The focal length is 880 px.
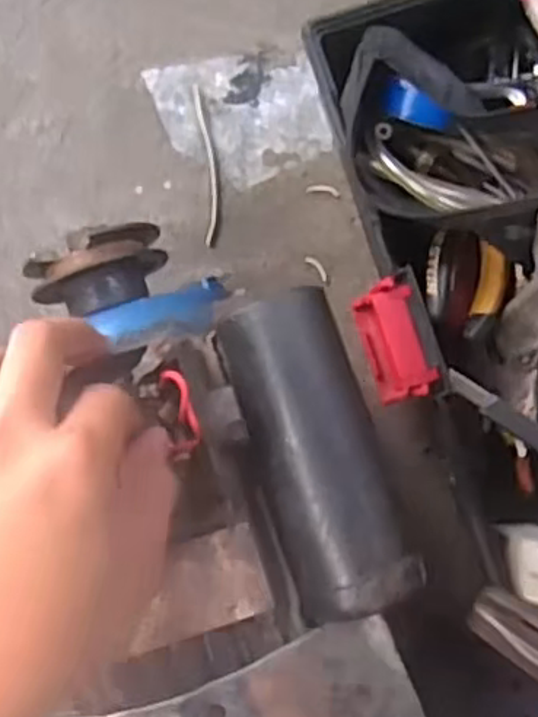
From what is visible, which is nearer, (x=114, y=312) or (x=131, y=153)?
(x=114, y=312)

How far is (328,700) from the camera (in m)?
0.41

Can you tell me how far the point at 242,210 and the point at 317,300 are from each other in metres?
0.20

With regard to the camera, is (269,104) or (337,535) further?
(269,104)

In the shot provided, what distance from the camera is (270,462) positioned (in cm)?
38.8

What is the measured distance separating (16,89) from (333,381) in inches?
13.50

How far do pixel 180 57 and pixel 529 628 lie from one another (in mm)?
435

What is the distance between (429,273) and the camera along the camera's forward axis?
0.49 meters

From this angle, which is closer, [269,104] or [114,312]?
[114,312]

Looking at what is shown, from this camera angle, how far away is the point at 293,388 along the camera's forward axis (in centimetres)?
38.6

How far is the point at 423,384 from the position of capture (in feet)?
1.56

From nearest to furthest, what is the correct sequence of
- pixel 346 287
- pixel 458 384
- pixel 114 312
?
pixel 114 312 < pixel 458 384 < pixel 346 287

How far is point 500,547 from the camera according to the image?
0.52 m

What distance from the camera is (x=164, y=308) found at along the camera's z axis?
439mm

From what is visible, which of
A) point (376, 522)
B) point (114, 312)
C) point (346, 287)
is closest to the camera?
point (376, 522)

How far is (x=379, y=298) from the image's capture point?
480 mm

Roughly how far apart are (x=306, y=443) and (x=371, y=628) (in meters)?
0.10

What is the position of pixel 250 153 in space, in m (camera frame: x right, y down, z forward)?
(-0.013, -0.137, 0.587)

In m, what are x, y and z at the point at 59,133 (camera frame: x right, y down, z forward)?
(-0.142, -0.152, 0.590)

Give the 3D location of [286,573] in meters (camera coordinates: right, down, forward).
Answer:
(0.008, 0.099, 0.408)

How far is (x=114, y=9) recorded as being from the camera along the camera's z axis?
59.5 centimetres

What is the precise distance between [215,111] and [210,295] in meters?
0.19

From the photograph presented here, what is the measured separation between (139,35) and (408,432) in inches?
12.66
